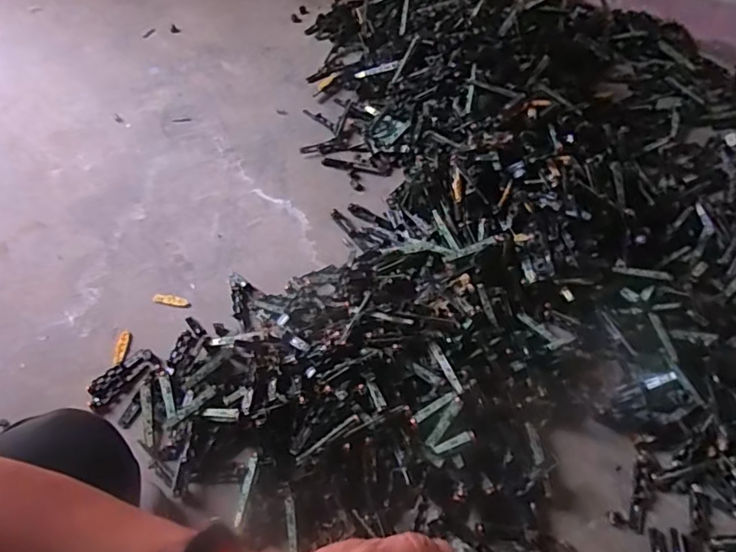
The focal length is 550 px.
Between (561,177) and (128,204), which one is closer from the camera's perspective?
(561,177)

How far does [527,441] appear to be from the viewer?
2.734 feet

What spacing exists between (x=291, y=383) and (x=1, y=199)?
0.706m

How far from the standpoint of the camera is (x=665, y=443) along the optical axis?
2.794 ft

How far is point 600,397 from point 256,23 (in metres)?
1.154

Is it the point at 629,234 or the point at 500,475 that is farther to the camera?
the point at 629,234

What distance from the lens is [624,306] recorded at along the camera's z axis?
92.3 cm

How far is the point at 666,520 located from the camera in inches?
31.85

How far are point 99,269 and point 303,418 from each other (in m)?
0.468

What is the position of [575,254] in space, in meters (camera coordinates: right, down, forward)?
(0.339, -0.035, 0.932)

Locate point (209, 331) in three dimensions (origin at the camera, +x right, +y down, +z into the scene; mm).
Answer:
(-263, 91, 885)

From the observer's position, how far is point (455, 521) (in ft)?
2.575

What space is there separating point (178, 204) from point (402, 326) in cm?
50.8

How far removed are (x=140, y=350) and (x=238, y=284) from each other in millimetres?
194

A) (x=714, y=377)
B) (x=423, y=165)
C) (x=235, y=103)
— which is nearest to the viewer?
(x=714, y=377)

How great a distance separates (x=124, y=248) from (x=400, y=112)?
1.974 ft

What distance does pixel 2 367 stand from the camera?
83.2 cm

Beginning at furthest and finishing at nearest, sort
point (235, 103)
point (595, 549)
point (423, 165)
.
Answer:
point (235, 103) → point (423, 165) → point (595, 549)

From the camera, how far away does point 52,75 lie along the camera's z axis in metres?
1.223

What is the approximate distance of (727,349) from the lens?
3.016 feet

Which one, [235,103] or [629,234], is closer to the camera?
[629,234]

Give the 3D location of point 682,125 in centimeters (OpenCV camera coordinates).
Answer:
(66.6, -32.0, 122.5)

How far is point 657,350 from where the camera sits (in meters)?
0.886
